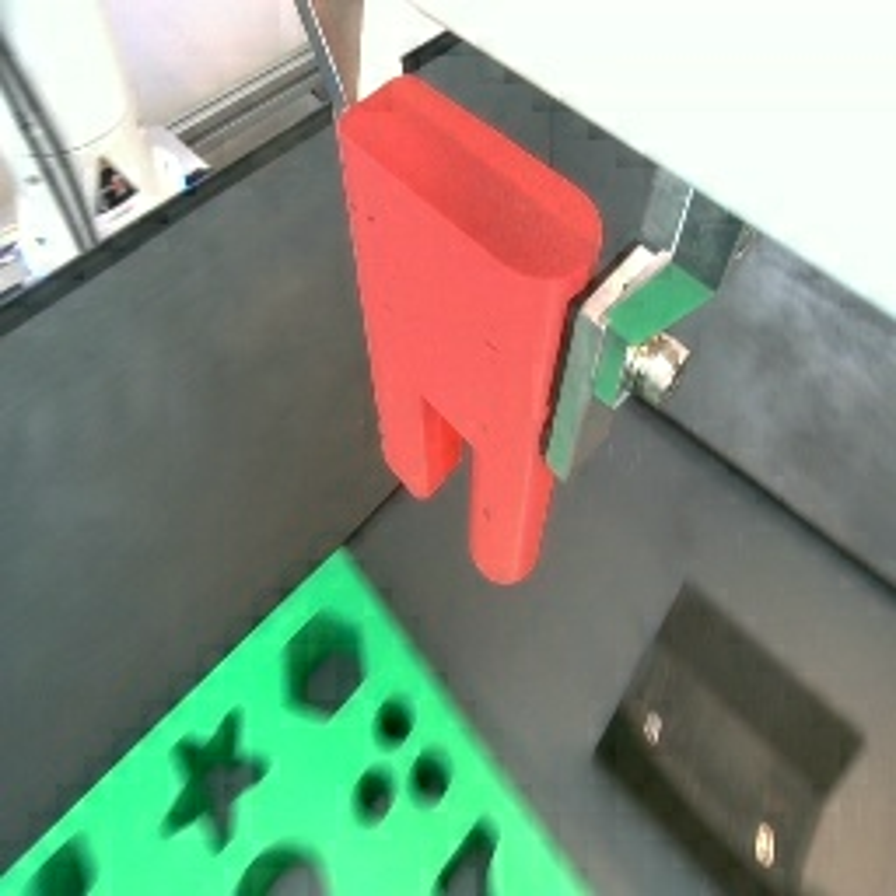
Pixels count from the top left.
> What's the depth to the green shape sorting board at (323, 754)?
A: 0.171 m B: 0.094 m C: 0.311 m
C: 0.311 m
